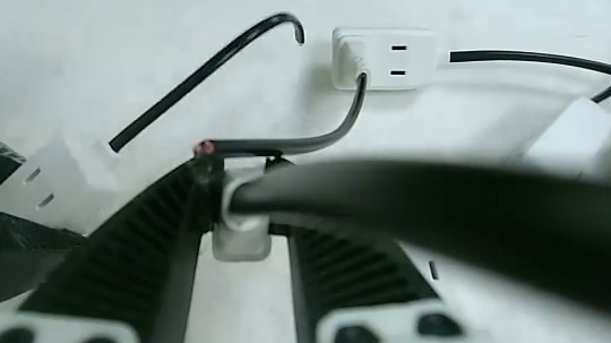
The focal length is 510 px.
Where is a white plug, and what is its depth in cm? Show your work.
Position in the image: (399, 59)
Edges: (333, 58), (437, 60)
Span in the image = √((437 - 333)² + (60 - 58)²) = 104 px
Physical span ≈ 5.2 cm
Depth = focal length · physical span / span in the image = 510 · 5.2 / 104 = 25.5 cm
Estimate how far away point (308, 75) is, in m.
0.280
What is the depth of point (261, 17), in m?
0.307
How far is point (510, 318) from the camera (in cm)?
20.3
